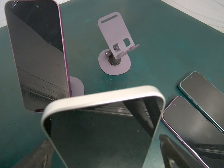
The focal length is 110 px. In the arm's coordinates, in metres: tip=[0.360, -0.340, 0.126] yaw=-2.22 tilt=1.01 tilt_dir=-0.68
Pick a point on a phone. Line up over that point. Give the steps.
Phone: at (98, 129)
Where the gripper would land: (105, 142)
Offset right in the image ≈ -0.006 m
Offset up in the image ≈ 0.005 m
Image right, in the arm's axes = (cos(yaw), sin(yaw)) = (cos(-2.22), sin(-2.22)) = (-0.605, -0.797)
Image up, in the arm's axes = (-sin(yaw), cos(yaw)) = (0.797, -0.605)
Move = offset right × image right + offset up × image up = -0.006 × (-0.605, -0.797) + 0.005 × (0.797, -0.605) = (0.008, 0.002) m
Goal = tip + move = (0.360, -0.340) + (0.008, 0.002) = (0.368, -0.338) m
Length of the move = √(0.008² + 0.002²) = 0.008 m
Lined up before the move (within 0.02 m)? 0.008 < 0.02, so yes
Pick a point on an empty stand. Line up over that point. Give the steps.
Empty stand: at (115, 42)
Where the gripper would land: (105, 142)
Offset right in the image ≈ 0.022 m
Offset up in the image ≈ 0.168 m
Image right, in the arm's axes = (cos(yaw), sin(yaw)) = (cos(-2.22), sin(-2.22)) = (-0.605, -0.797)
Image up, in the arm's axes = (-sin(yaw), cos(yaw)) = (0.797, -0.605)
Move = offset right × image right + offset up × image up = 0.022 × (-0.605, -0.797) + 0.168 × (0.797, -0.605) = (0.121, -0.119) m
Goal = tip + move = (0.360, -0.340) + (0.121, -0.119) = (0.481, -0.459) m
Length of the move = √(0.121² + (-0.119)²) = 0.170 m
Lined up before the move (within 0.02 m)? 0.170 ≥ 0.02, so no
